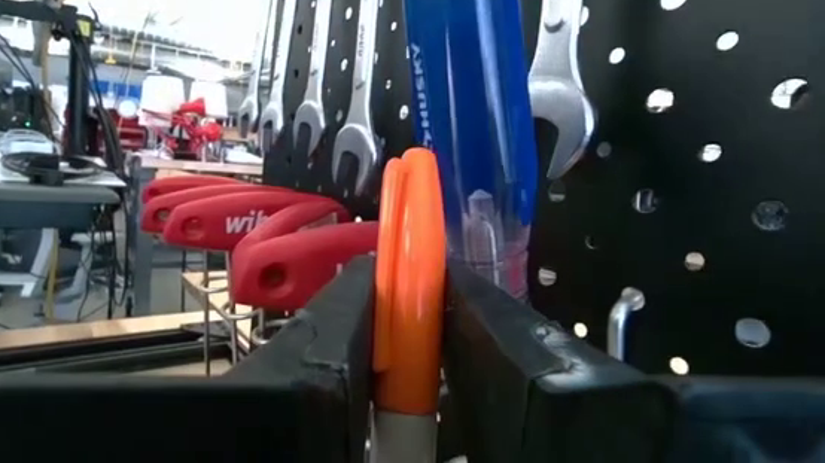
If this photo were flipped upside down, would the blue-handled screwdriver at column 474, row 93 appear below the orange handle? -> yes
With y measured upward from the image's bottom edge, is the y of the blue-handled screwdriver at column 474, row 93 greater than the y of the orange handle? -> yes
